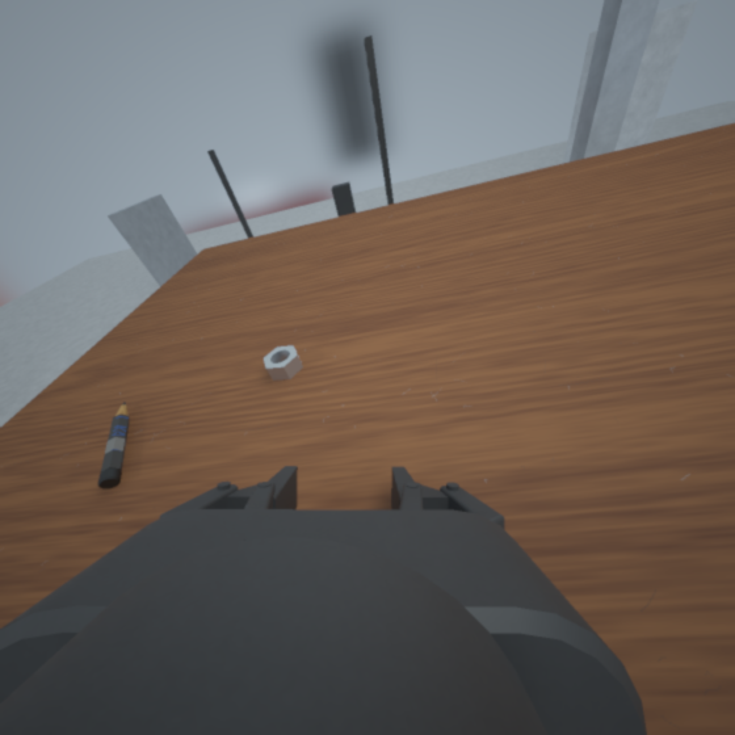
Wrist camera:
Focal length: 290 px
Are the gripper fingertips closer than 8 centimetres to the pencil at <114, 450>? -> no
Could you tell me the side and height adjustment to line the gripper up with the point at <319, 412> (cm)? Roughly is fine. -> left: 2 centimetres, up: 3 centimetres
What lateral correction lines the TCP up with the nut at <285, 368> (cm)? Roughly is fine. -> left: 5 centimetres
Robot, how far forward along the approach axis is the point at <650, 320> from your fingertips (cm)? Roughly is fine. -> 5 centimetres
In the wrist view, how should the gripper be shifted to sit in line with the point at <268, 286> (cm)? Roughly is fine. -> left: 12 centimetres, up: 16 centimetres
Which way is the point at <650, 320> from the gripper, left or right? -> right
